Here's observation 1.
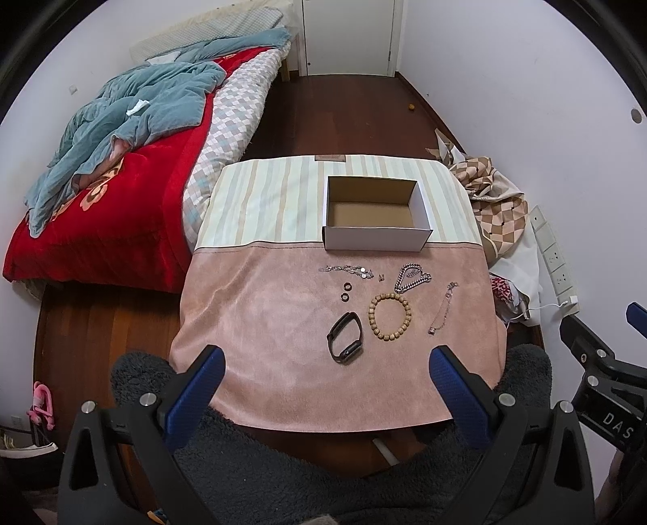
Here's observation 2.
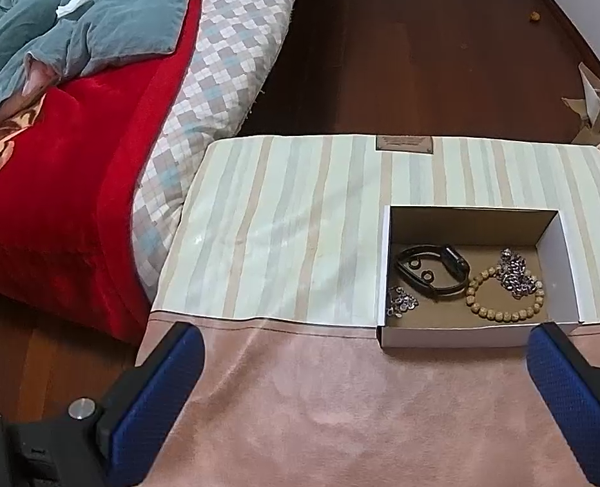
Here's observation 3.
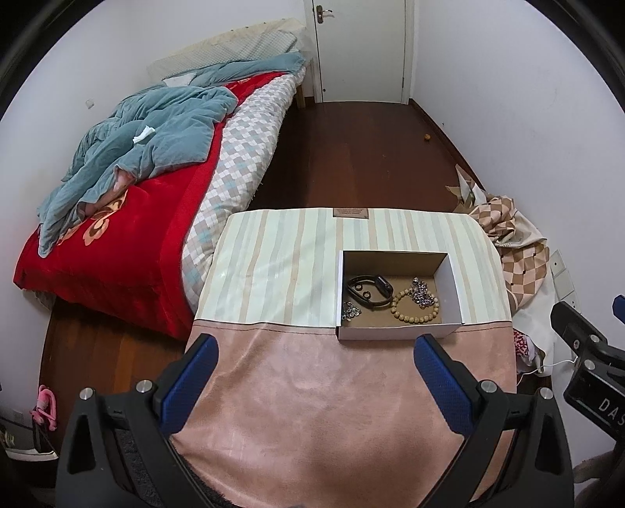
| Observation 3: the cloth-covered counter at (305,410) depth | 29.4 cm |
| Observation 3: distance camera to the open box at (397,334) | 30.9 cm |
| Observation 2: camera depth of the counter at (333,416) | 33.6 cm |
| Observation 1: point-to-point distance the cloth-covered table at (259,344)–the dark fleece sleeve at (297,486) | 22.6 cm |
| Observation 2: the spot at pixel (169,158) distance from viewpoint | 49.6 cm |
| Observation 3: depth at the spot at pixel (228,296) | 40.1 cm |
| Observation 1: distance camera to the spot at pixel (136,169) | 49.2 cm |
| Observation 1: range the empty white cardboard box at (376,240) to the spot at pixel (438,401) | 28.0 cm |
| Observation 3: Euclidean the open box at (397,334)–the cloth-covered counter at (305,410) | 16.9 cm |
